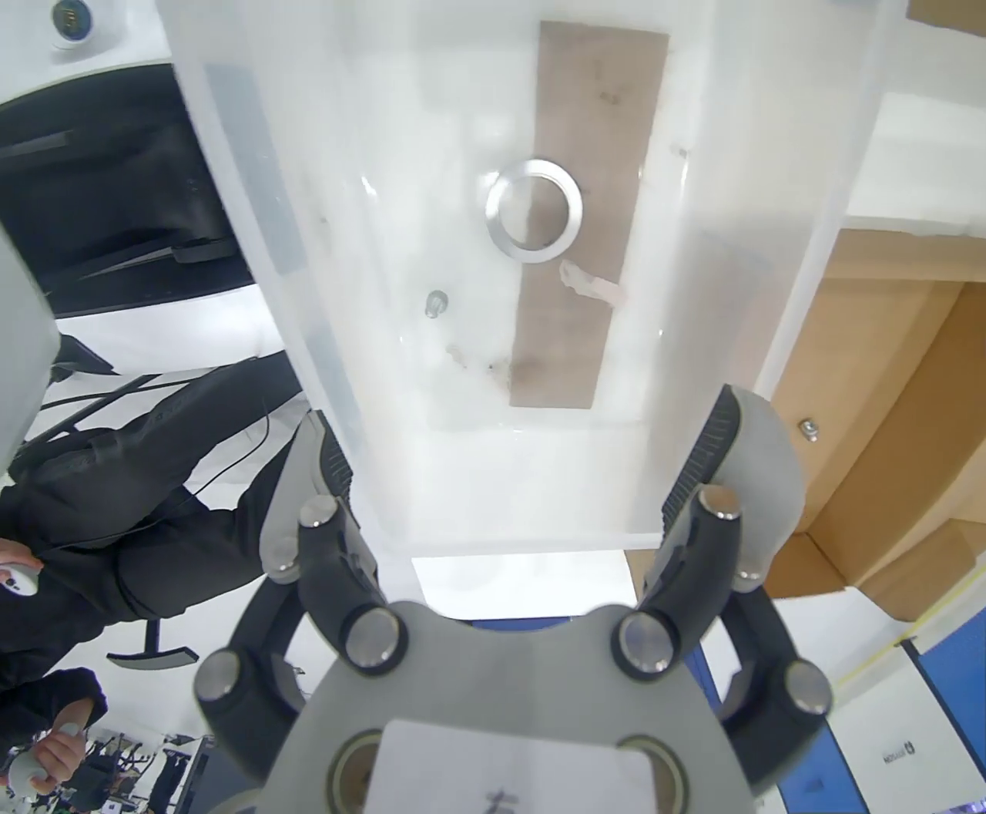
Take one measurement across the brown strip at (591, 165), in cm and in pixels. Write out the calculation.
Real size: about 21.4 cm
Edges: (571, 408), (604, 27)
Size in pixels = sqrt((604 - 571)^2 + (408 - 27)^2) = 382 px
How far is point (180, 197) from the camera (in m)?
0.519
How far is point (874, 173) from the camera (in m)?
0.192
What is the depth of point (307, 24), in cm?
14.4
